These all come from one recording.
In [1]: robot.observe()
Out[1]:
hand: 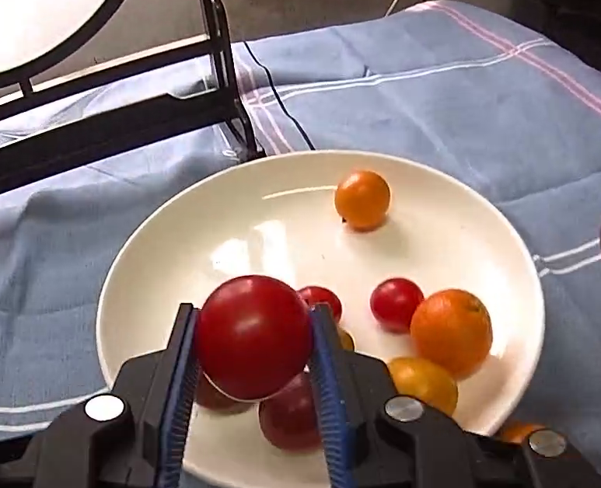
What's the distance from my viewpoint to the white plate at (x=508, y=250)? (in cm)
27.6 cm
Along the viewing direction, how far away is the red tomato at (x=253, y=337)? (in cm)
10.5 cm
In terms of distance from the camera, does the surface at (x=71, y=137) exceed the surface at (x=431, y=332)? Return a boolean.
true
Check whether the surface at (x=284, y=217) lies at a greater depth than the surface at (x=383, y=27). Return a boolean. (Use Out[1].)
false
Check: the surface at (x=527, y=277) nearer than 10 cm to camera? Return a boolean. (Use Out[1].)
false
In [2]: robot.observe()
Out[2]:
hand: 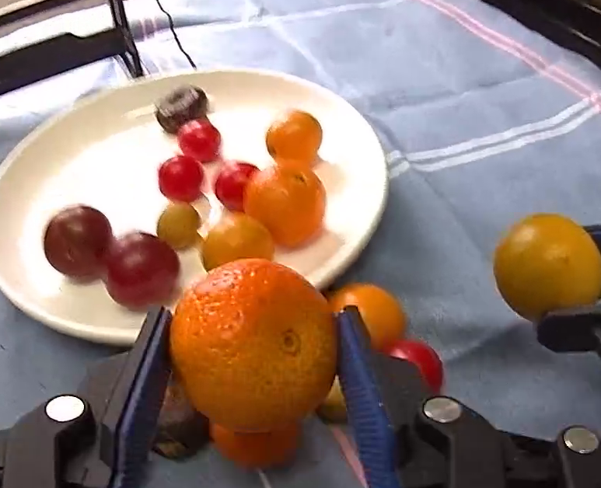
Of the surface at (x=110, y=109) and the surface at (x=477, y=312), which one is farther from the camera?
the surface at (x=110, y=109)
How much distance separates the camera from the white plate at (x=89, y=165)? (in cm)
32.6 cm
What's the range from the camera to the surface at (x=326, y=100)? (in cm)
33.3 cm
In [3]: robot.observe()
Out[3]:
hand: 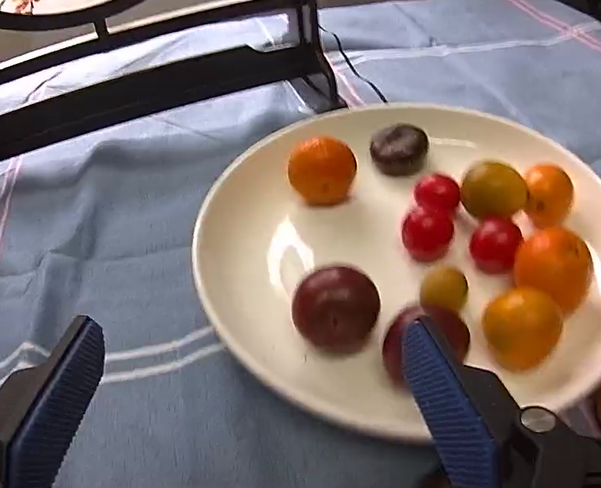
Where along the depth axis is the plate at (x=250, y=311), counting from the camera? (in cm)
24.2 cm
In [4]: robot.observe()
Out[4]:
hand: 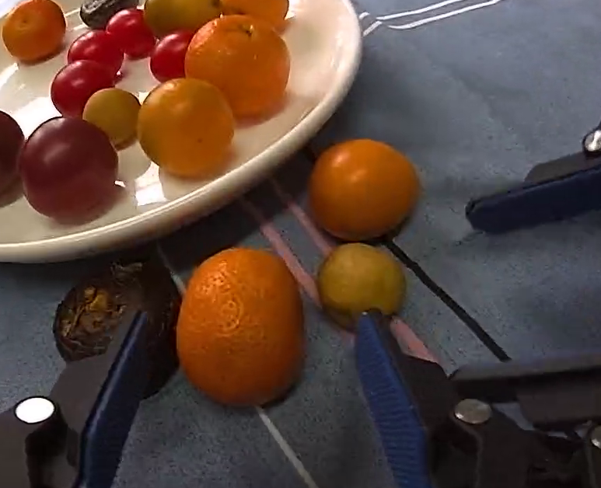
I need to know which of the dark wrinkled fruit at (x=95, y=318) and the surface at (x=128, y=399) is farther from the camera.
the dark wrinkled fruit at (x=95, y=318)
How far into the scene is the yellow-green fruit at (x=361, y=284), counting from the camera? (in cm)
14.0 cm
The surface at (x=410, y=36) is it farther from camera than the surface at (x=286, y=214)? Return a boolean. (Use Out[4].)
true
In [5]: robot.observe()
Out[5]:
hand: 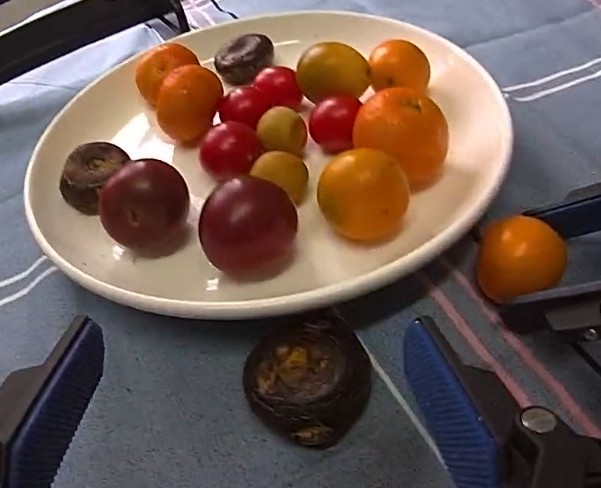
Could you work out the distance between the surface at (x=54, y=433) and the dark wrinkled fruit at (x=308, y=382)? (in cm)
8.5 cm
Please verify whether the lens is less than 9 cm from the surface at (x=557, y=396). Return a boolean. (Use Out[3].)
false
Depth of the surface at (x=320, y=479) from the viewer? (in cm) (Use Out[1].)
20.1 cm
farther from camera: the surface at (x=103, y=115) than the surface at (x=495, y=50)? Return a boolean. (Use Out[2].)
false
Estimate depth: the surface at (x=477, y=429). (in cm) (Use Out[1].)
19.7 cm
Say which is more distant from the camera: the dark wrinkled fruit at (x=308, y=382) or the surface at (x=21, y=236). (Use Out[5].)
the surface at (x=21, y=236)
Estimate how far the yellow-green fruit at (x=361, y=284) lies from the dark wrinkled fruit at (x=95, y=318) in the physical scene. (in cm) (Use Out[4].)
8.1 cm
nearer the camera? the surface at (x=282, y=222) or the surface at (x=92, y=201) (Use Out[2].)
the surface at (x=282, y=222)
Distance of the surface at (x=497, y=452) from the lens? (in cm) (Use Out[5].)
7.3 cm
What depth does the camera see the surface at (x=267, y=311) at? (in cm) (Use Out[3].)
24.9 cm
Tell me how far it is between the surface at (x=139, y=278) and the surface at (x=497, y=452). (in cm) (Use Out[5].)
16.1 cm
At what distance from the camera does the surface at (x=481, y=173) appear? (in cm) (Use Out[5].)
20.3 cm
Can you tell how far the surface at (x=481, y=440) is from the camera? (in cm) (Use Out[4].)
7.2 cm
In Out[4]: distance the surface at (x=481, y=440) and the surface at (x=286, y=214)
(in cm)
12.5 cm
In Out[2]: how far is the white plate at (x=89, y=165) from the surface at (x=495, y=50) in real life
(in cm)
41.1 cm
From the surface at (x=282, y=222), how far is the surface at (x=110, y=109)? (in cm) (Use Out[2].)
19.9 cm
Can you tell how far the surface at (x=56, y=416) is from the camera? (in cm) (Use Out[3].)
8.1 cm
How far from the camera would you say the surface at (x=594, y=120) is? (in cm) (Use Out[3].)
37.7 cm
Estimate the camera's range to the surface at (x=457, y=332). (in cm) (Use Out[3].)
19.6 cm
